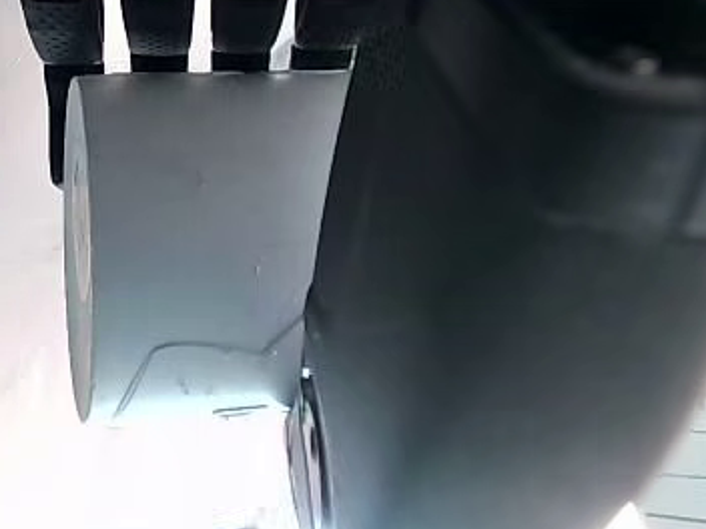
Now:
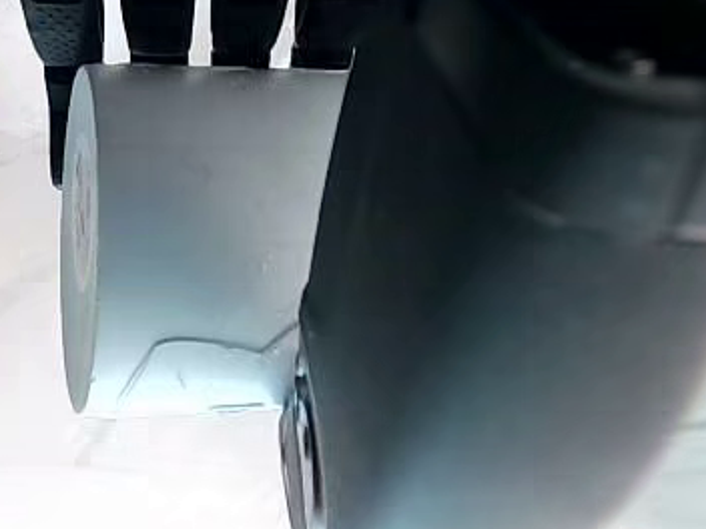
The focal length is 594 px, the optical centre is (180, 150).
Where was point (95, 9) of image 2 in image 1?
on the gripper
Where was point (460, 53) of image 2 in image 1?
on the gripper
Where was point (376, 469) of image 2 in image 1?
on the gripper
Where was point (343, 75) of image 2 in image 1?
on the gripper
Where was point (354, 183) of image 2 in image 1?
on the gripper
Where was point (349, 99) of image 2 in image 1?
on the gripper
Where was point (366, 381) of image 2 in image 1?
on the gripper
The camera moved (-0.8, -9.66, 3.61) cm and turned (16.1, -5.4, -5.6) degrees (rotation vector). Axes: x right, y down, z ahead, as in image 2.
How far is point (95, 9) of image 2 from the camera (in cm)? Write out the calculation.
Same point in image 1: it moves with the camera, so can't triangulate
Estimated depth ≈ 12.3 cm
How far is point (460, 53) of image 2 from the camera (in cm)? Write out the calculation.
Same point in image 1: it moves with the camera, so can't triangulate
Estimated depth ≈ 4.6 cm
